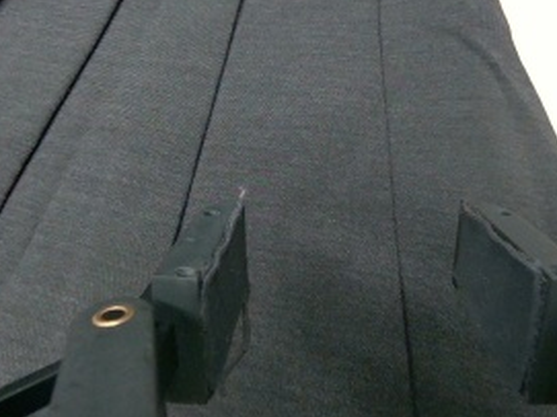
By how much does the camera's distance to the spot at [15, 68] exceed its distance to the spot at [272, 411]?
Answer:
8.0 cm
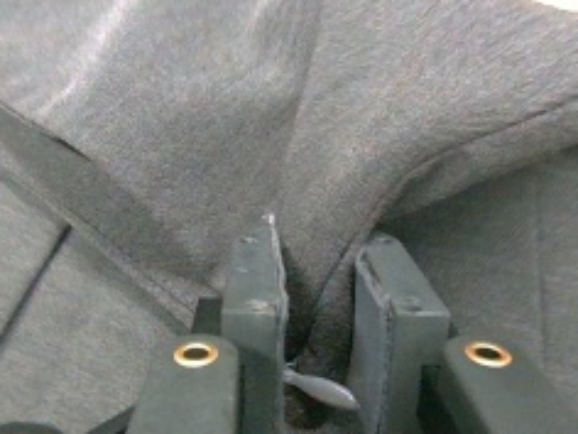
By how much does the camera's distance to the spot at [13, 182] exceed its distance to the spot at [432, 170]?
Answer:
2.3 cm
